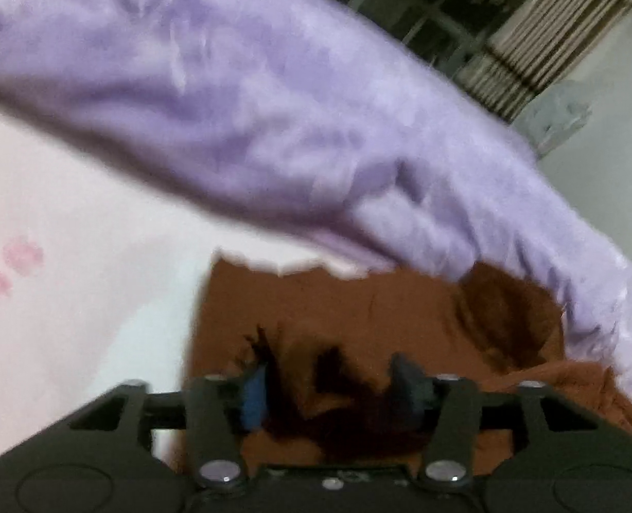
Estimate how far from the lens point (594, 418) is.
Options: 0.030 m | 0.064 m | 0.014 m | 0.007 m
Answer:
0.064 m
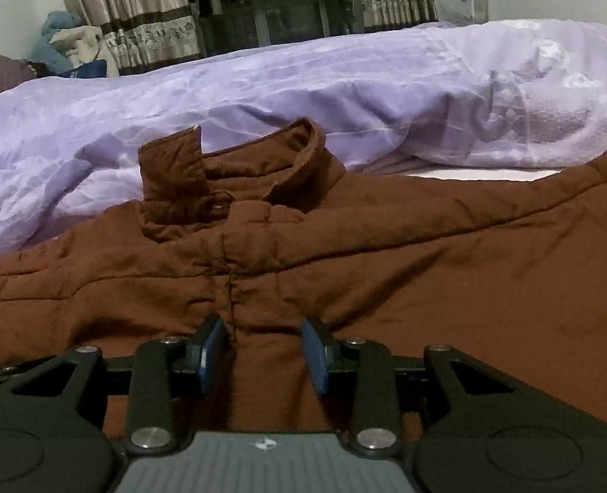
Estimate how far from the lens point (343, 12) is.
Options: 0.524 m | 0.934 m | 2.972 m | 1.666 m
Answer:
2.972 m
